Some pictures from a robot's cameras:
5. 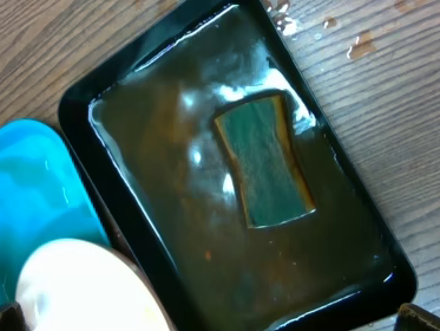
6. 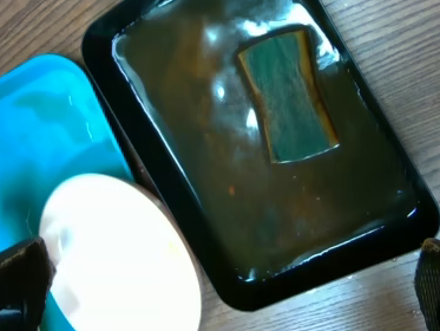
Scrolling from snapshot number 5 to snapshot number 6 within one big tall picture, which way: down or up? Down
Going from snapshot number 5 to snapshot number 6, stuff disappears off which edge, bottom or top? Top
